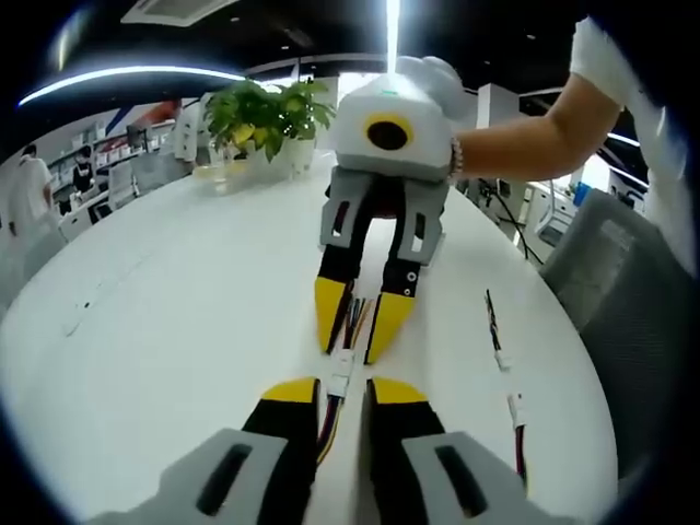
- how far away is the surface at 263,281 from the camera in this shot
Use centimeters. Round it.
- 22cm
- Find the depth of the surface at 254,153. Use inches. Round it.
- 20in
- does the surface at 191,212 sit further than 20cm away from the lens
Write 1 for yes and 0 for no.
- 1
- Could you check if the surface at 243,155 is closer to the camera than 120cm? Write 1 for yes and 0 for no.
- 1
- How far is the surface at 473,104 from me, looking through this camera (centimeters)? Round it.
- 341cm
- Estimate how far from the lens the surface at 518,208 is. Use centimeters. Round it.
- 273cm
